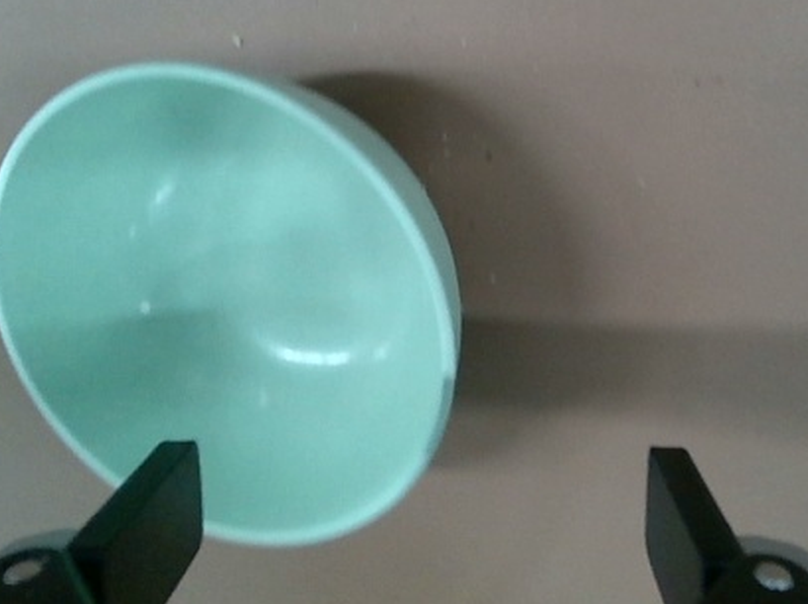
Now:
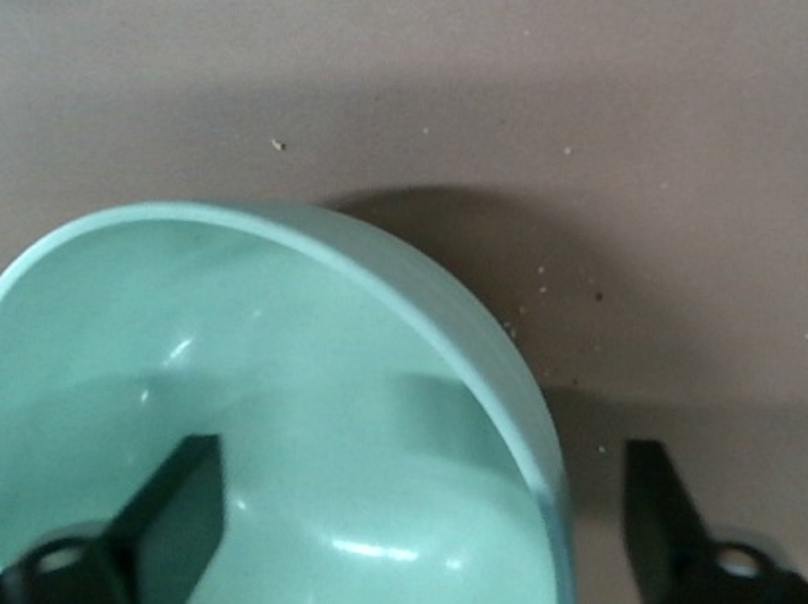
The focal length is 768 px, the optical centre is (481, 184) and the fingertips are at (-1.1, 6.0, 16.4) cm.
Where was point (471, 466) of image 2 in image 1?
[390, 278]
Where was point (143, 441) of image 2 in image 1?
[133, 270]
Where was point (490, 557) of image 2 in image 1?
[404, 349]
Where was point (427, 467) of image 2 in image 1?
[358, 282]
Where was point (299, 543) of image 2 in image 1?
[257, 353]
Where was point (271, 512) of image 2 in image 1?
[235, 328]
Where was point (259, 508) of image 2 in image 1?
[226, 325]
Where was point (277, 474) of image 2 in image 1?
[240, 297]
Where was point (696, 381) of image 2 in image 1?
[564, 224]
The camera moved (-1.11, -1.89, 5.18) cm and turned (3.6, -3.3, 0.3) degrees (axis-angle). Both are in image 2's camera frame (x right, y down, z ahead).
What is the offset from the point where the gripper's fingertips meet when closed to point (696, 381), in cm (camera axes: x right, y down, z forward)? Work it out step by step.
In image 1: (564, 224)
Lens distortion: small
Without the rotation = (564, 224) rotated by (-3.6, 3.3, -0.3) degrees = (610, 273)
Shift in y = 273 - 381 = -108 px
Pixels from centre = 273 - 184 = 89 px
Depth = (focal length × move down - pixels from centre × move ahead) / shift = (768 × (-1.89) - 89 × 5.18) / (-108) = (-1451.52 - 461.02) / (-108) = -1912.54 / (-108) = 17.7 cm
Right of the camera = (x - centre x) × depth / focal length = (696 - 481) × 17.7 / 768 = 5.0 cm
Down from the camera = (y - centre y) × depth / focal length = (381 - 184) × 17.7 / 768 = 4.5 cm
From the fingertips = (right, down, depth) - fingertips = (5.0, 4.5, 17.7) - (-1.1, 6.0, 16.4) = (6.1, -1.5, 1.3) cm
If I closed now, would that point be between the fingertips? no
